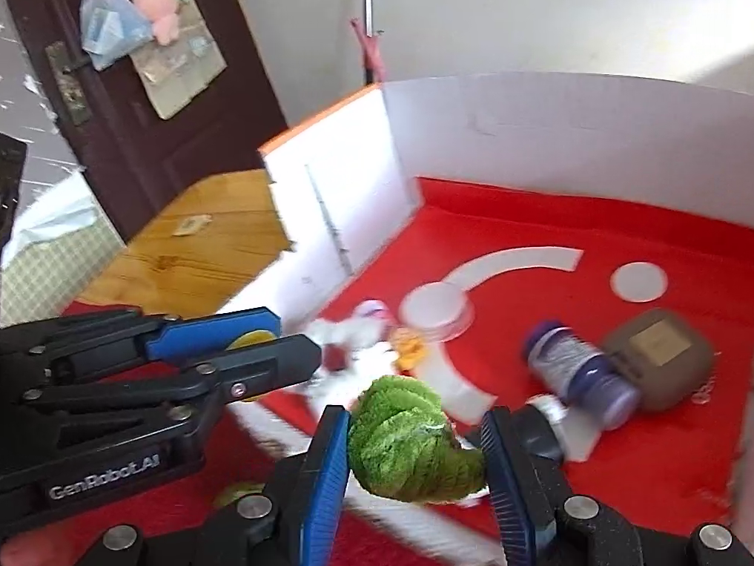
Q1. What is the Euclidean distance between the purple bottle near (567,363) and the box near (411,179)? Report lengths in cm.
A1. 19.5 cm

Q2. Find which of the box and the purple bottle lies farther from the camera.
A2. the box

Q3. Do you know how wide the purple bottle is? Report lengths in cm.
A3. 2.7 cm

